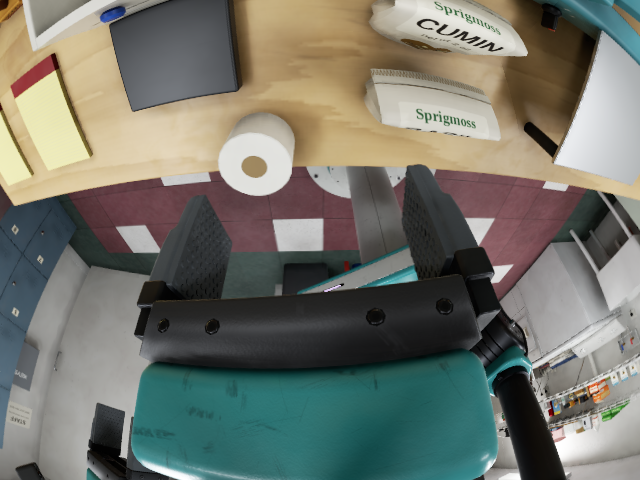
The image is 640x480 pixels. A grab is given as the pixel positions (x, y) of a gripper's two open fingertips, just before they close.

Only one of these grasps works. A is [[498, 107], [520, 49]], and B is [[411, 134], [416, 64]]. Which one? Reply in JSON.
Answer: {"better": "B", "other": "misses"}

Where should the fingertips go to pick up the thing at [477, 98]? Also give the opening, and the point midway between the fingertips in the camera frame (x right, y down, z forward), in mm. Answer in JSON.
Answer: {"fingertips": [[431, 139], [454, 68]], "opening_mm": 65, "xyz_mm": [96, -106, 175]}

